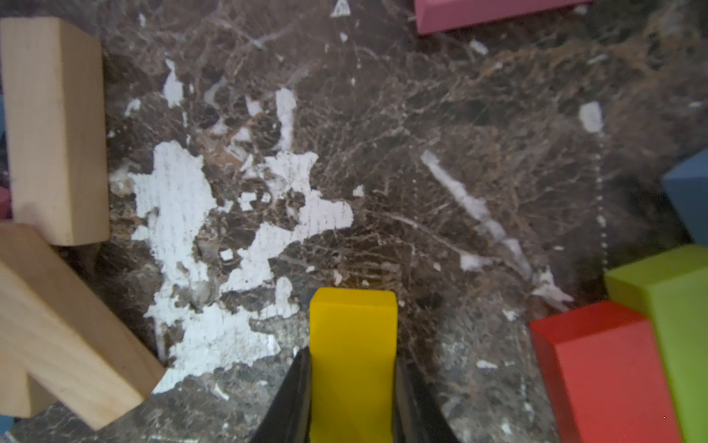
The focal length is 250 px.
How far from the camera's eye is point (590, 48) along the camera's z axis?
0.084 metres

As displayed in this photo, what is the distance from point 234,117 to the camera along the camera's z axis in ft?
0.319

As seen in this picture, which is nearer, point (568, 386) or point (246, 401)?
point (568, 386)

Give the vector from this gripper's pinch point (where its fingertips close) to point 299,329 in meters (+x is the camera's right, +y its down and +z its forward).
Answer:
(-0.022, -0.010, 0.007)

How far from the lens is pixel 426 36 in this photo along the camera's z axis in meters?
0.088

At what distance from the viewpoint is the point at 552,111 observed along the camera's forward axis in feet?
0.285

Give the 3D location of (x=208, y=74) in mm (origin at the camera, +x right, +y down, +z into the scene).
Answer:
(-56, -54, 97)

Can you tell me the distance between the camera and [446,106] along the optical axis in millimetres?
90

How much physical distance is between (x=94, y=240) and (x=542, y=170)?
6.85 inches

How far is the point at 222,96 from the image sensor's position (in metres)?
0.097

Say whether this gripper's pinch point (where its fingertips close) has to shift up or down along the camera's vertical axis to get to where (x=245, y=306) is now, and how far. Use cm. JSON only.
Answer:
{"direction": "up", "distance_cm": 1.8}

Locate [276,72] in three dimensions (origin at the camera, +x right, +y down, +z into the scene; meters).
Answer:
(-0.029, -0.053, 0.094)

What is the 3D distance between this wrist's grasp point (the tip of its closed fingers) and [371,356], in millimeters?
20

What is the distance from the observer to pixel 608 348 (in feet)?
0.256

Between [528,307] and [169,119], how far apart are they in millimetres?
156

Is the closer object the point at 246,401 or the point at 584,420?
the point at 584,420

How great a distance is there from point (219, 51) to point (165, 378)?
5.16 inches

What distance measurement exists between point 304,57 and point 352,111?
0.086ft

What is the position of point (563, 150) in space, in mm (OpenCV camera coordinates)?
(75, -24, 88)

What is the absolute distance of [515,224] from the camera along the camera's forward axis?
0.300 ft

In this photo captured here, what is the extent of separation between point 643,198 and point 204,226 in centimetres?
16.3

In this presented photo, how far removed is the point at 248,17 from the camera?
0.094m

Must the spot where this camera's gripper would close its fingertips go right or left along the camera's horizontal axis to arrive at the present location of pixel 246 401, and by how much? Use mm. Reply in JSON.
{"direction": "left", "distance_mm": 46}

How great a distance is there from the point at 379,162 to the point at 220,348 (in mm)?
99
